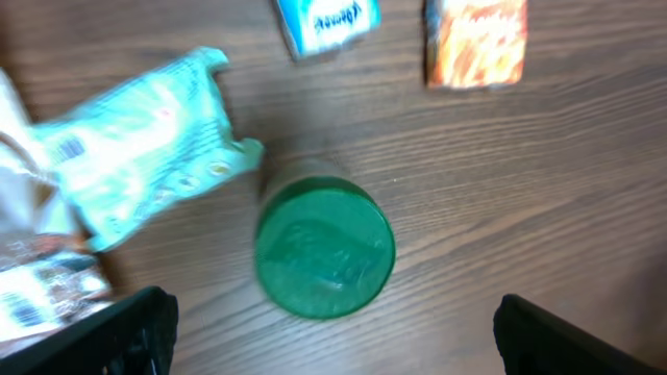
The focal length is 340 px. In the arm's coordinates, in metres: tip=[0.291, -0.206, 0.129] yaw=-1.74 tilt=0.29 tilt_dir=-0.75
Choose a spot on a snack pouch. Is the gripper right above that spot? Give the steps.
Snack pouch: pixel (142, 147)
Where the gripper would land: (312, 238)
Gap right in the image ≈ -0.089 m
Gap up in the image ≈ 0.034 m
Image right, in the arm's axes = (cos(yaw), sin(yaw)) = (cos(-1.74), sin(-1.74)) = (-0.168, -0.986)
Image up, in the arm's axes = (-sin(yaw), cos(yaw)) = (0.986, -0.168)
Move = gap right · image right + gap up · image up = -0.089 · (-0.168, -0.986) + 0.034 · (0.986, -0.168) = (0.048, 0.082) m
New position = tip + move = (0.291, -0.206) + (0.048, 0.082) = (0.339, -0.124) m
Length of the move = √(0.048² + 0.082²) = 0.095 m
Lined up (within 0.02 m)? 0.095 ≥ 0.02, so no
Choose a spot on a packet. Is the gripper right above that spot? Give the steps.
Packet: pixel (475, 27)
Where the gripper would land: (312, 238)
Gap right in the image ≈ 0.102 m
Gap up in the image ≈ 0.105 m
Image right, in the arm's axes = (cos(yaw), sin(yaw)) = (cos(-1.74), sin(-1.74)) = (-0.168, -0.986)
Image up, in the arm's axes = (-sin(yaw), cos(yaw)) = (0.986, -0.168)
Move = gap right · image right + gap up · image up = 0.102 · (-0.168, -0.986) + 0.105 · (0.986, -0.168) = (0.086, -0.118) m
New position = tip + move = (0.291, -0.206) + (0.086, -0.118) = (0.377, -0.324) m
Length of the move = √(0.086² + (-0.118)²) = 0.146 m
Lined up (within 0.02 m)? 0.146 ≥ 0.02, so no
